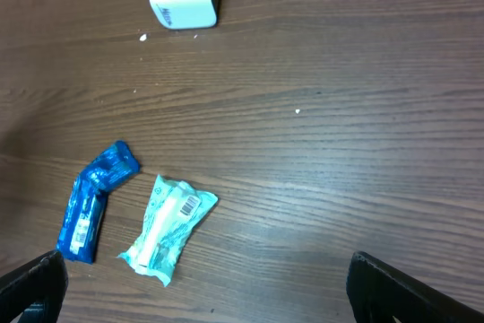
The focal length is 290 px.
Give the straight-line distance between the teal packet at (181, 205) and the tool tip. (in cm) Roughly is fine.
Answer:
That's about 26 centimetres.
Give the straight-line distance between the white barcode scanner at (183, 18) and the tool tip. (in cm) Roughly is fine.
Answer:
That's about 40 centimetres.
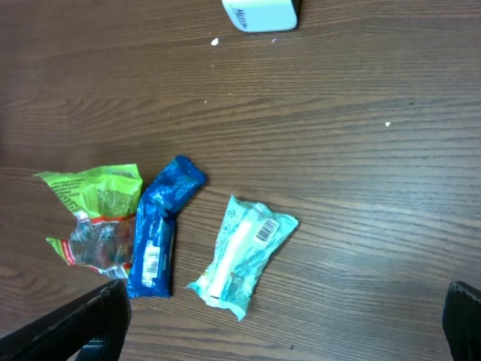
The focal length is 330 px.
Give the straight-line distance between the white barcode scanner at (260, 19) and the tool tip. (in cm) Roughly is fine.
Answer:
That's about 39 centimetres.
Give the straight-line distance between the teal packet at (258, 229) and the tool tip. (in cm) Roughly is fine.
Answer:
That's about 26 centimetres.
